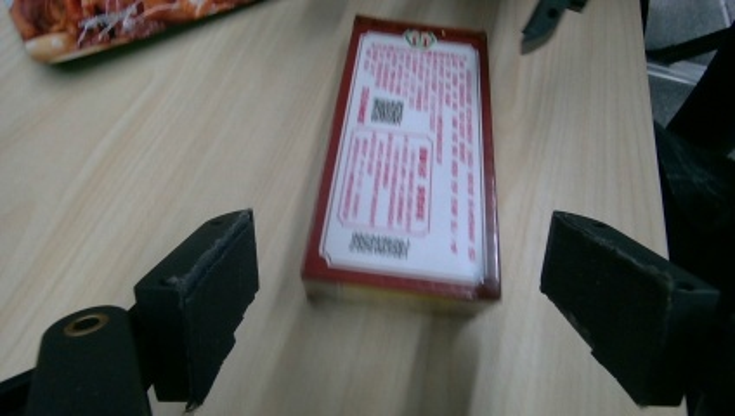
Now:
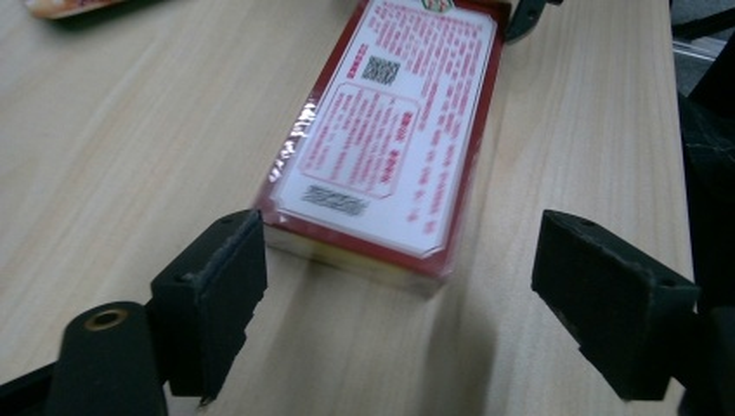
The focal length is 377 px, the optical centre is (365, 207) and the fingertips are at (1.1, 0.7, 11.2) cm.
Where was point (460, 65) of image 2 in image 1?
[456, 95]
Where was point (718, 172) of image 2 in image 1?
[697, 203]
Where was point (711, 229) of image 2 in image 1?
[692, 259]
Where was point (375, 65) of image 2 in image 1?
[380, 106]
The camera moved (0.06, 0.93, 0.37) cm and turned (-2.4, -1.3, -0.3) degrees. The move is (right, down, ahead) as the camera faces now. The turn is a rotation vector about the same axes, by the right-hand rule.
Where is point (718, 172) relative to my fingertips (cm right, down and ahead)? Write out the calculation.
Same point in image 1: (697, 203)
Lens distortion: small
Without the rotation = (697, 203) rotated by (2.4, 1.3, 0.3) degrees = (713, 189)
Shift in y = 189 - 172 = 17 px
Pixels from centre = 189 - 207 = -18 px
Depth = (focal length * move down - pixels from centre * move ahead) / shift = (377 * 0.93 - (-18) * 0.37) / 17 = (350.61 - (-6.66)) / 17 = 357.27 / 17 = 21.0 cm
Right of the camera ≈ 19.9 cm
Down from the camera ≈ -2.0 cm
Offset = (right, down, depth) - fingertips = (19.9, -2.0, 21.0) - (1.1, 0.7, 11.2) = (18.8, -2.7, 9.8) cm
Between the fingers? no
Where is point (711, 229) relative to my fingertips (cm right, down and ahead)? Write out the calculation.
Same point in image 1: (692, 259)
Lens distortion: small
Without the rotation = (692, 259) rotated by (2.4, 1.3, 0.3) degrees = (705, 246)
Shift in y = 246 - 229 = 17 px
Pixels from centre = 246 - 207 = 39 px
Depth = (focal length * move down - pixels from centre * move ahead) / shift = (377 * 0.93 - 39 * 0.37) / 17 = (350.61 - 14.43) / 17 = 336.18 / 17 = 19.8 cm
Right of the camera ≈ 18.4 cm
Down from the camera ≈ 1.2 cm
Offset = (right, down, depth) - fingertips = (18.4, 1.2, 19.8) - (1.1, 0.7, 11.2) = (17.3, 0.5, 8.6) cm
Between the fingers? no
